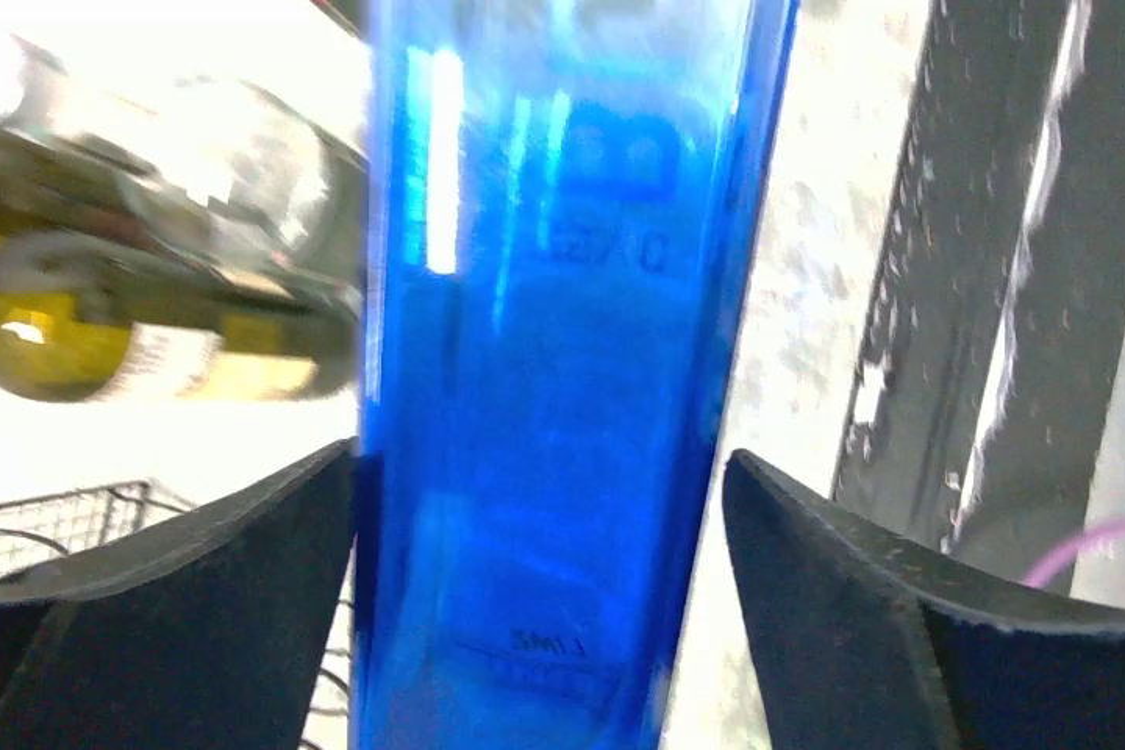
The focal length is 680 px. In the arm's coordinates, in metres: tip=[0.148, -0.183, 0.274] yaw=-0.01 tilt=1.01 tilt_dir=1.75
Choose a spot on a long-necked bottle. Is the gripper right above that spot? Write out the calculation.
Long-necked bottle: at (574, 128)
Where the gripper would land: (542, 458)
Gap right in the image ≈ 0.022 m
Gap up in the image ≈ 0.049 m
Image right, in the arm's axes = (cos(yaw), sin(yaw)) = (cos(-0.01), sin(-0.01)) = (1.000, -0.010)
Image up, in the arm's axes = (-sin(yaw), cos(yaw)) = (0.010, 1.000)
Move = gap right · image right + gap up · image up = 0.022 · (1.000, -0.010) + 0.049 · (0.010, 1.000) = (0.022, 0.049) m
Goal = tip + move = (0.148, -0.183) + (0.022, 0.049) = (0.170, -0.134) m
Length of the move = √(0.022² + 0.049²) = 0.054 m
Lined up (within 0.02 m)? 0.054 ≥ 0.02, so no
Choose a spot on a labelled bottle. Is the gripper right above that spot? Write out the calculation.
Labelled bottle: at (86, 321)
Where the gripper would land: (542, 458)
Gap right in the image ≈ -0.215 m
Gap up in the image ≈ 0.050 m
Image right, in the arm's axes = (cos(yaw), sin(yaw)) = (cos(-0.01), sin(-0.01)) = (1.000, -0.010)
Image up, in the arm's axes = (-sin(yaw), cos(yaw)) = (0.010, 1.000)
Move = gap right · image right + gap up · image up = -0.215 · (1.000, -0.010) + 0.050 · (0.010, 1.000) = (-0.214, 0.052) m
Goal = tip + move = (0.148, -0.183) + (-0.214, 0.052) = (-0.066, -0.131) m
Length of the move = √((-0.214)² + 0.052²) = 0.220 m
Lined up (within 0.02 m)? 0.220 ≥ 0.02, so no
